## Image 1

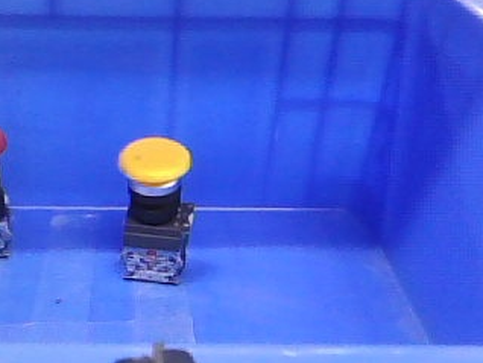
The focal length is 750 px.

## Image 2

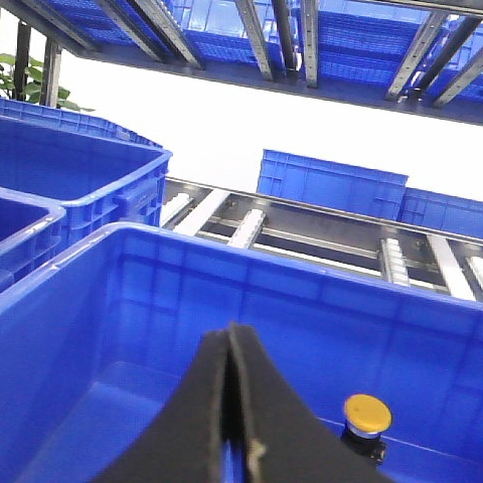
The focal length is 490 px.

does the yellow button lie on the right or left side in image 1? Left
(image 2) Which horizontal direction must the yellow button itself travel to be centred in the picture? Left
